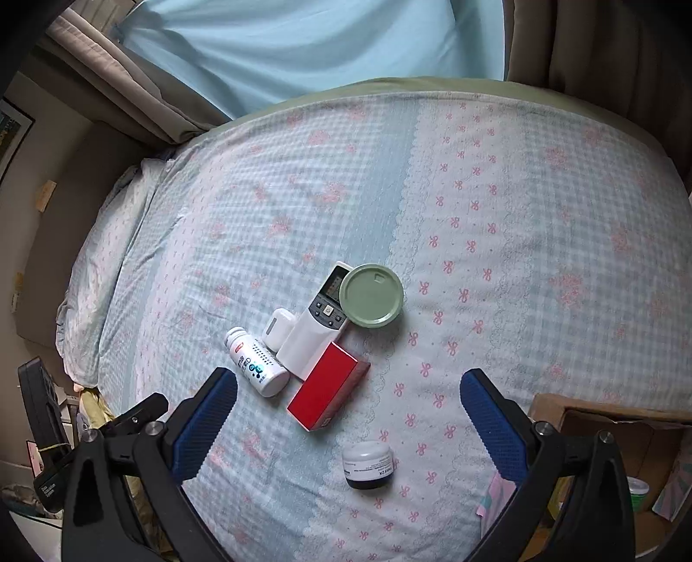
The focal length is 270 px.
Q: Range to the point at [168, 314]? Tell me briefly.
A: The depth of the point at [168, 314] is 482 mm.
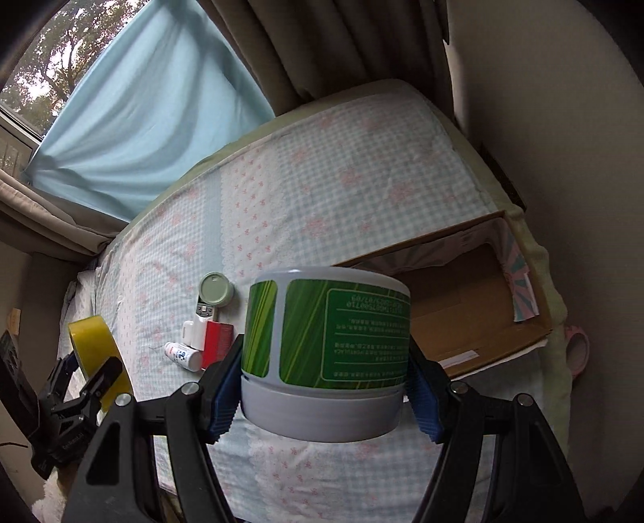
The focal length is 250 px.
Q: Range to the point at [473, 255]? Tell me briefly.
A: The depth of the point at [473, 255] is 336 mm.
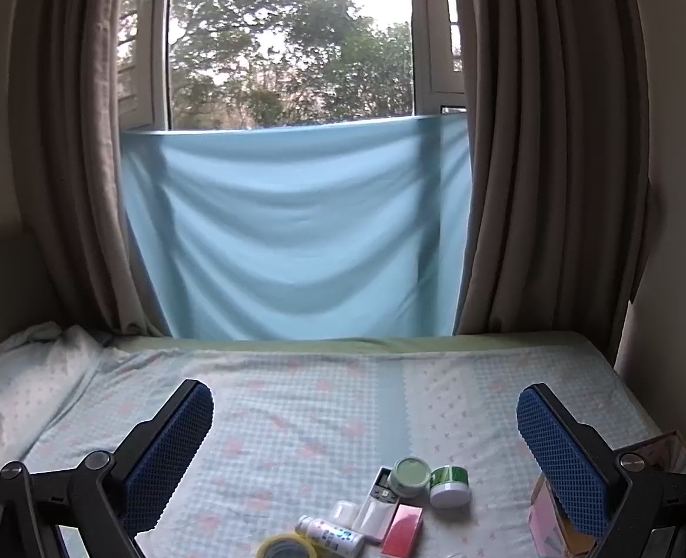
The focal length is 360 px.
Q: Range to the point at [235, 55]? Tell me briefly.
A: The depth of the point at [235, 55] is 902 mm.
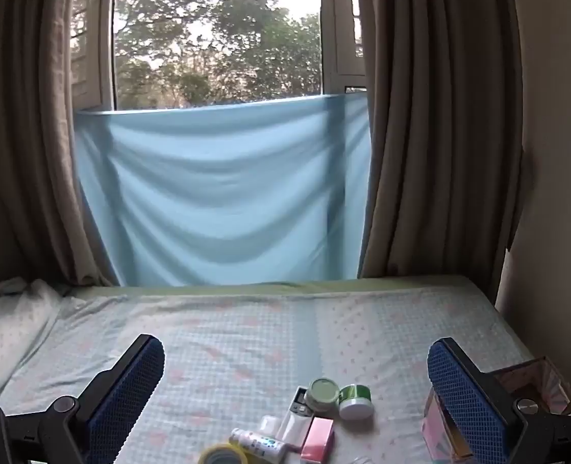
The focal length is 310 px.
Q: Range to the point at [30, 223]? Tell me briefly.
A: The depth of the point at [30, 223] is 970 mm.
